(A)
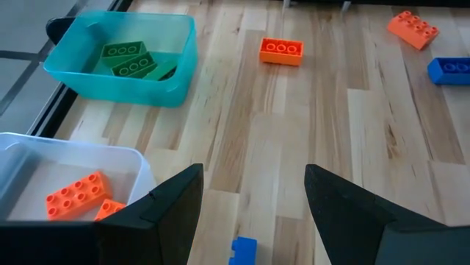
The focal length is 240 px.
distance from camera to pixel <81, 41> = 36 cm
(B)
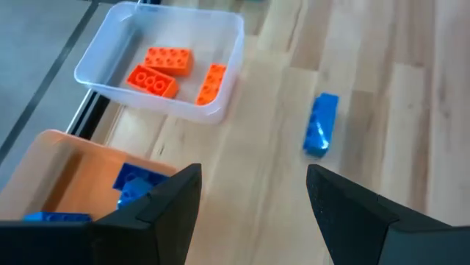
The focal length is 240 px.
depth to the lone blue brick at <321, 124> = 25 cm
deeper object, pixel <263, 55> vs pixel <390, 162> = pixel <263, 55>
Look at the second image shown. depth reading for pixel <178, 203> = 7 cm
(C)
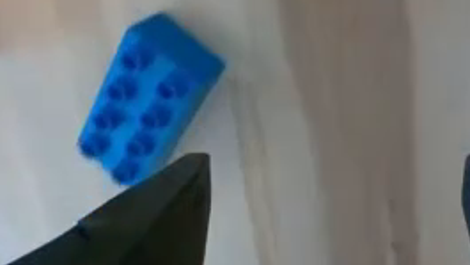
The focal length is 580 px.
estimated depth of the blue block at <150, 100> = 21 cm
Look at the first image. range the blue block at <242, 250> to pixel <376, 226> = 19 cm
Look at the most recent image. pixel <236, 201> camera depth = 25 cm
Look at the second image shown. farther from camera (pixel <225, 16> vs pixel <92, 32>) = pixel <92, 32>
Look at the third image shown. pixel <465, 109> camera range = 18 cm
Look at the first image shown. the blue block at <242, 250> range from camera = 23 cm
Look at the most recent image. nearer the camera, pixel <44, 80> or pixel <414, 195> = pixel <414, 195>
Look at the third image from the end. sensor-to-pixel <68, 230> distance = 3 cm
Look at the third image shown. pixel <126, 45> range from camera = 20 cm
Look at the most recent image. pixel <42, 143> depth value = 30 cm
